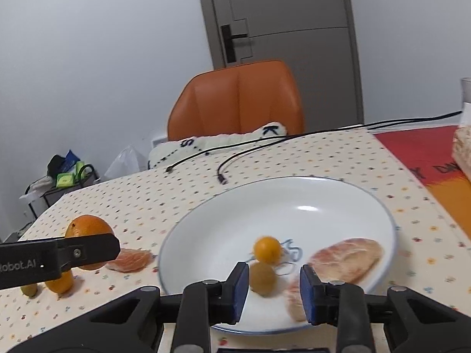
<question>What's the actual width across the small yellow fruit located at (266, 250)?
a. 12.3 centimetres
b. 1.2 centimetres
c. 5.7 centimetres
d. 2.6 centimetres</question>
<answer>d. 2.6 centimetres</answer>
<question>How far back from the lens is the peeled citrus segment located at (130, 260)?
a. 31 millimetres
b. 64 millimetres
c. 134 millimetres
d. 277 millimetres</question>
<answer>d. 277 millimetres</answer>
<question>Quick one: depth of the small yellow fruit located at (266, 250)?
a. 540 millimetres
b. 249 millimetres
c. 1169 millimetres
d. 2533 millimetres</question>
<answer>b. 249 millimetres</answer>
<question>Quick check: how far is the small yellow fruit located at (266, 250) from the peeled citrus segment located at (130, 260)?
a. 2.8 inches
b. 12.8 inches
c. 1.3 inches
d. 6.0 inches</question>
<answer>d. 6.0 inches</answer>
